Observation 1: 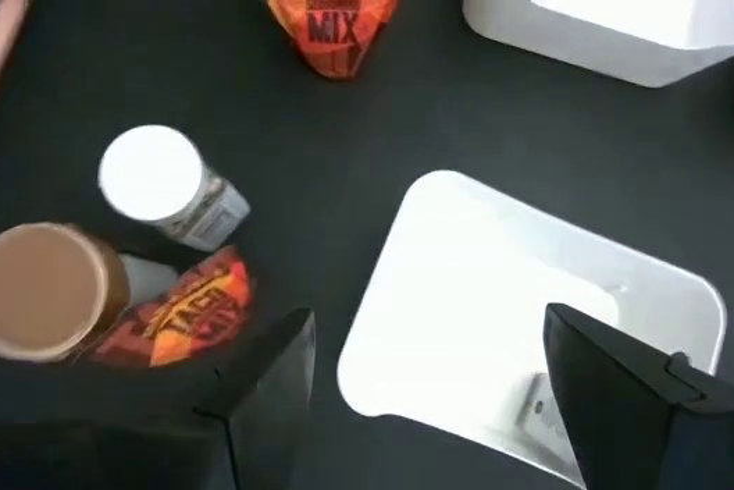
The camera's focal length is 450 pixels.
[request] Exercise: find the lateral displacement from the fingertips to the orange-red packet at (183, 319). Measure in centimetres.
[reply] Left 10.7cm.
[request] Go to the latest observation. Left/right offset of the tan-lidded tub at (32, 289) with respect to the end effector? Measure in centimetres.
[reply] Left 15.1cm.
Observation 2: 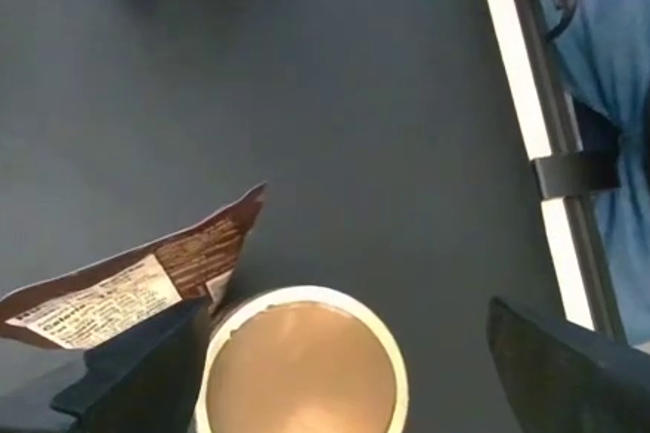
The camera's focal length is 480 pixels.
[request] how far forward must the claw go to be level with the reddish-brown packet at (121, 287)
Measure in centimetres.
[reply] 2.7cm.
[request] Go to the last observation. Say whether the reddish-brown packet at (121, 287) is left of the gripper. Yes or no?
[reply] Yes.
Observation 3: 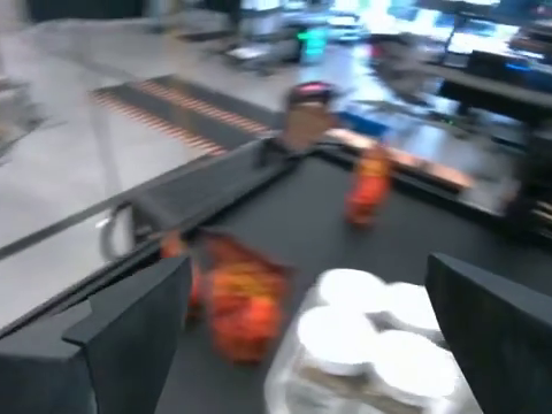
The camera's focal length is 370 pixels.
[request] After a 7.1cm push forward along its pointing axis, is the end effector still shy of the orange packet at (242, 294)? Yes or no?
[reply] Yes.
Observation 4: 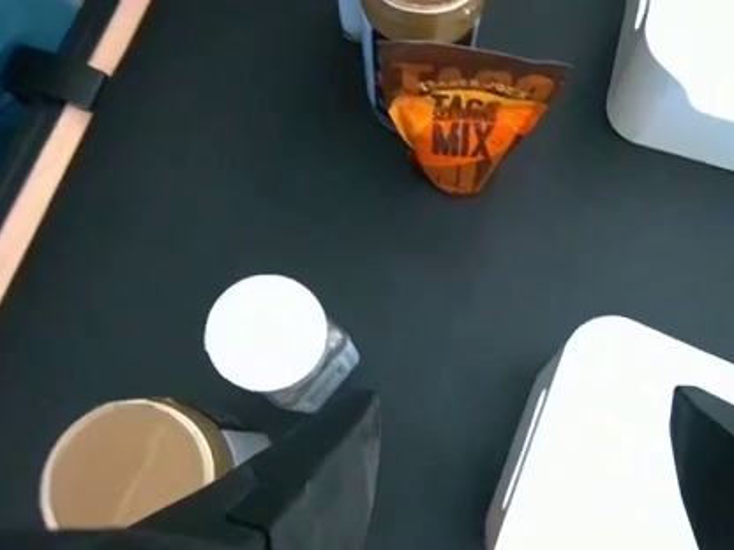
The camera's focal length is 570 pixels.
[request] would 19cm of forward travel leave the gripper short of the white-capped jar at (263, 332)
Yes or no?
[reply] No.
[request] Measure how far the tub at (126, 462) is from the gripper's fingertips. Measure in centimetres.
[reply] 14.8cm.
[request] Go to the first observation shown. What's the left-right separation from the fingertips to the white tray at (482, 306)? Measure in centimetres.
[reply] Right 6.7cm.
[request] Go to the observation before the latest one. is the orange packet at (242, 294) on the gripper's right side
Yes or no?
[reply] No.
